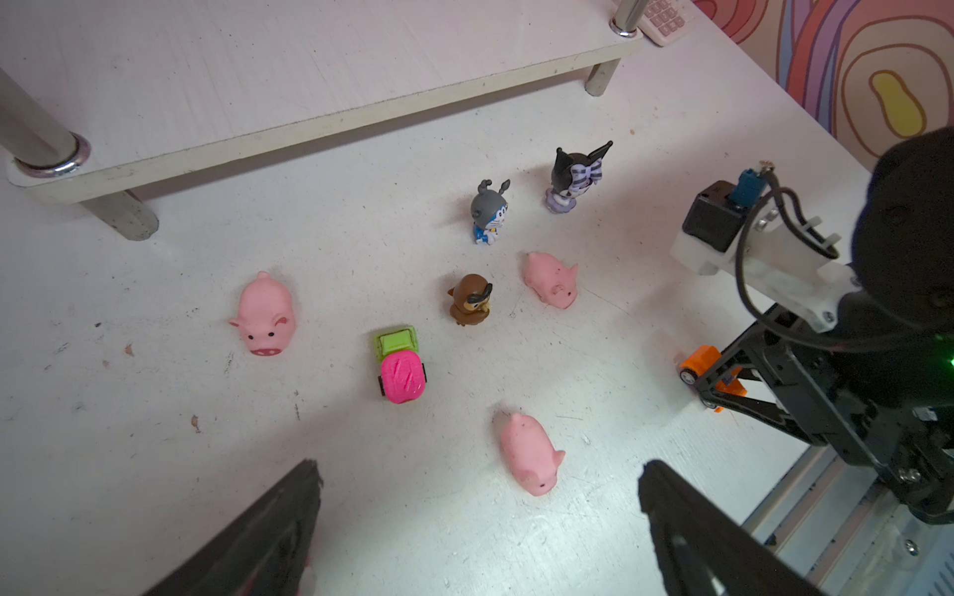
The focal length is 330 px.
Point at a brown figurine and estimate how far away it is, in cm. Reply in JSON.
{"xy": [472, 292], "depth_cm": 22.3}
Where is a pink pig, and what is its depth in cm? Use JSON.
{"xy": [266, 317], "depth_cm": 20.9}
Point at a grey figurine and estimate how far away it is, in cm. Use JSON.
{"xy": [488, 205], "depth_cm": 25.7}
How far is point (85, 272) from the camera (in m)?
0.221
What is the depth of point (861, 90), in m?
0.473
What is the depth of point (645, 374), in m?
0.270
